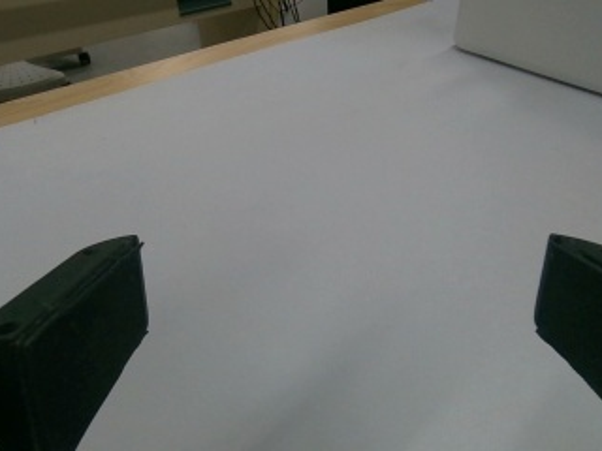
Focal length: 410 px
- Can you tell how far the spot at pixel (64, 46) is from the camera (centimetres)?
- about 121.4 cm
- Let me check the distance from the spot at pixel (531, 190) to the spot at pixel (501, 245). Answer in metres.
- about 0.061 m
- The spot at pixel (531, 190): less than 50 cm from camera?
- yes
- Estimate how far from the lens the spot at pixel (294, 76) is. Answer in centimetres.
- about 38.5 cm
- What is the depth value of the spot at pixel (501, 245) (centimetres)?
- about 22.5 cm
